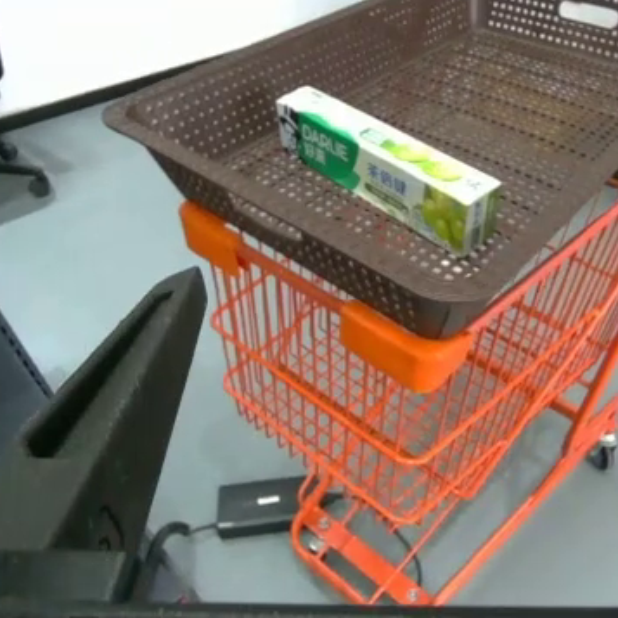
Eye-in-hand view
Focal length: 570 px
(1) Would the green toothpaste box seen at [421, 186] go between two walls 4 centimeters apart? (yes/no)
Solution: no
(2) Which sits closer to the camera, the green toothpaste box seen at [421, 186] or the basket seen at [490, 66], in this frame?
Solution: the green toothpaste box
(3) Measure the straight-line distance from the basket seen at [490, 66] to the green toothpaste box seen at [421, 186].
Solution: 320 millimeters
